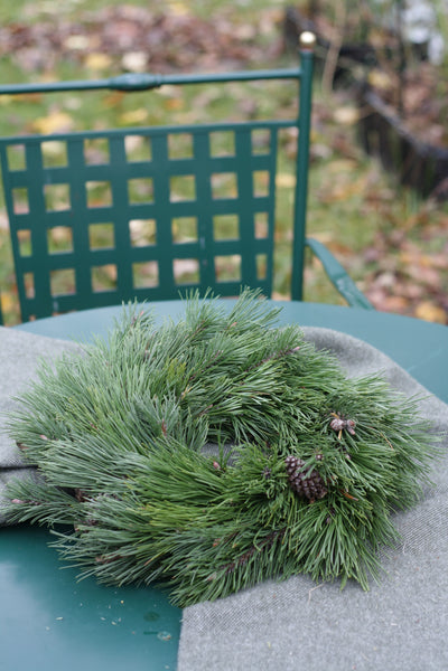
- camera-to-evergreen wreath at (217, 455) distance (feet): 4
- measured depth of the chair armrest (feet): 5
